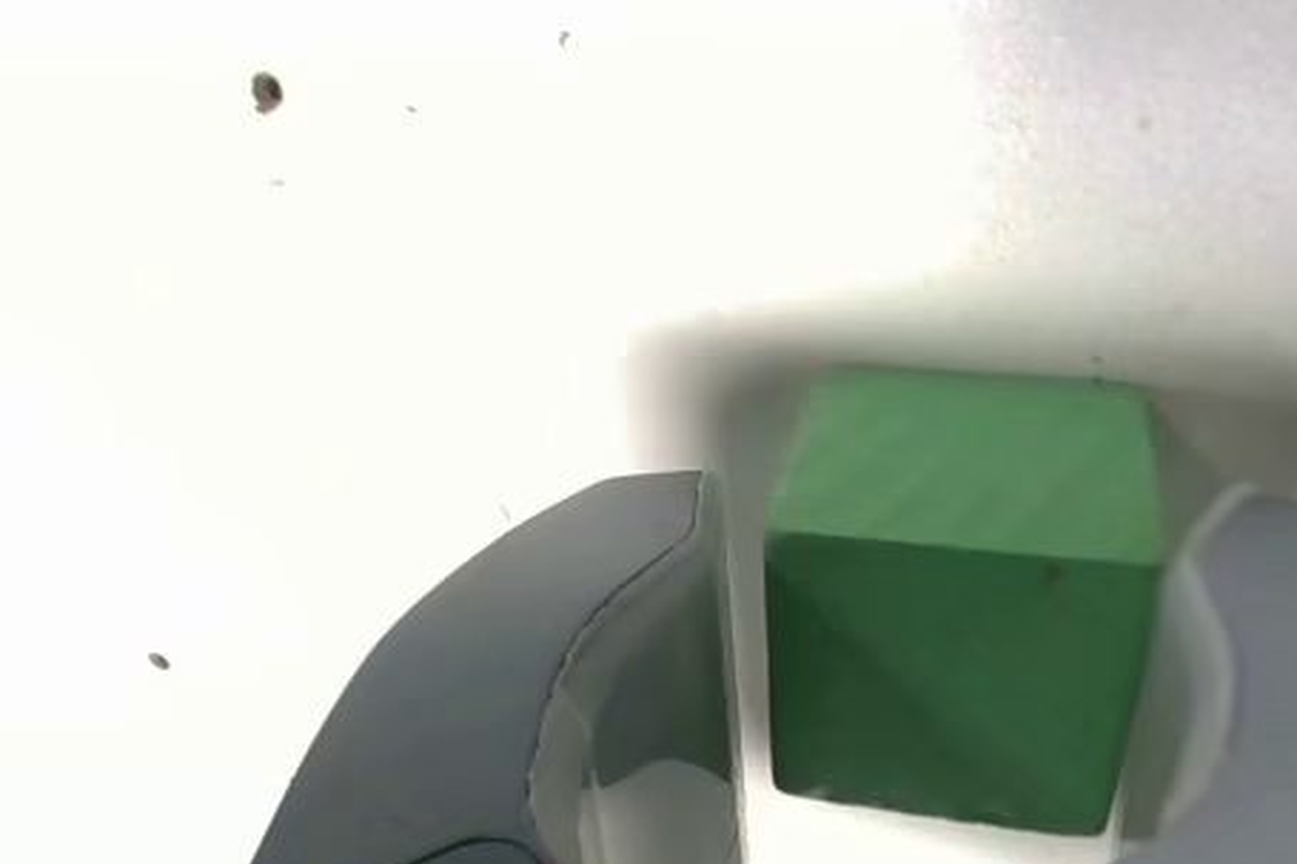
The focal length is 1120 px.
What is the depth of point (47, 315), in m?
0.175
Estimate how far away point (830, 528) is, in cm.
11.3
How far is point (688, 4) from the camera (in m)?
0.124
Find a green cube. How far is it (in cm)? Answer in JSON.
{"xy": [962, 548], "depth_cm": 10.9}
